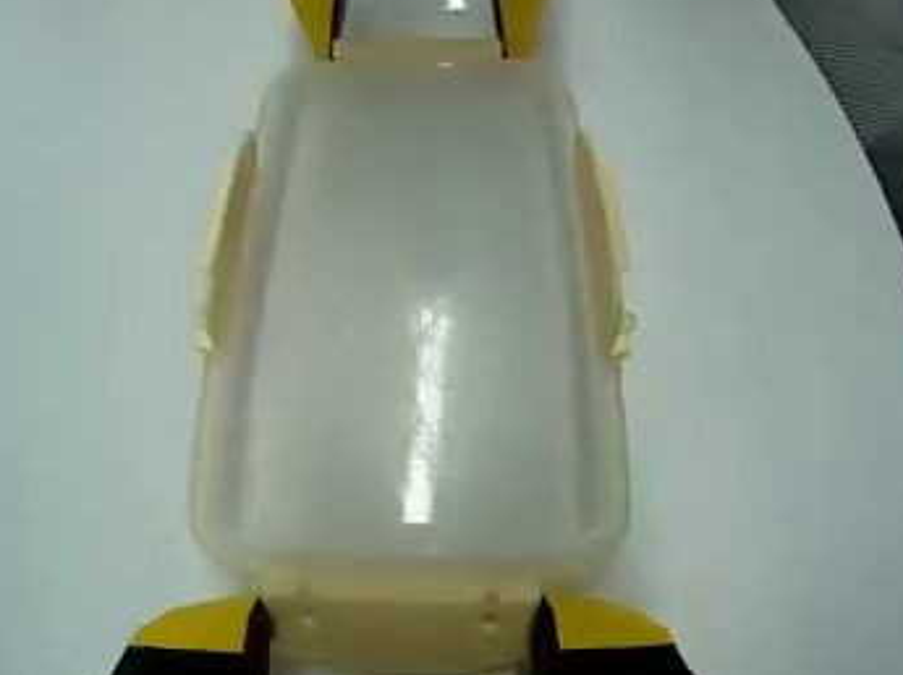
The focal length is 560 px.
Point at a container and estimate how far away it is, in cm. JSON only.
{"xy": [412, 467], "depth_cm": 12.8}
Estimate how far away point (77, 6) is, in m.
0.252
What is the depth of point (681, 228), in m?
0.165
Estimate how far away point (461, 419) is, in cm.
13.3
